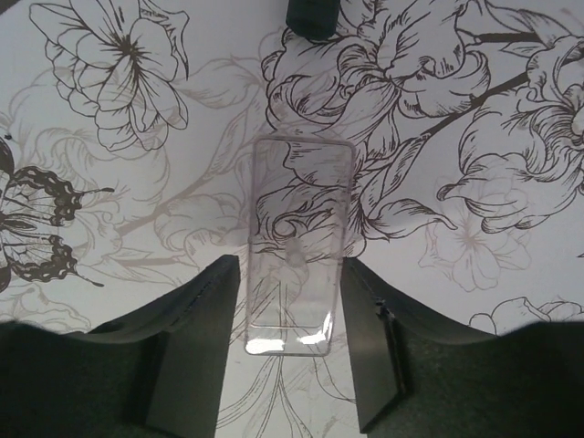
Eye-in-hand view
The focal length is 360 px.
pixel x=57, y=195/pixel x=266, y=382 farther from lens: pixel x=266, y=382
spatial distance pixel x=328, y=73 to pixel x=0, y=99 (millimeters): 125
pixel x=0, y=99 range from camera (millimeters): 135
pixel x=84, y=134 depth estimate (millimeters): 141
pixel x=294, y=116 camera distance (millimeters): 144
pixel x=57, y=195 → pixel x=266, y=382 length (millimeters): 131
distance camera to pixel x=328, y=73 (millimeters): 139
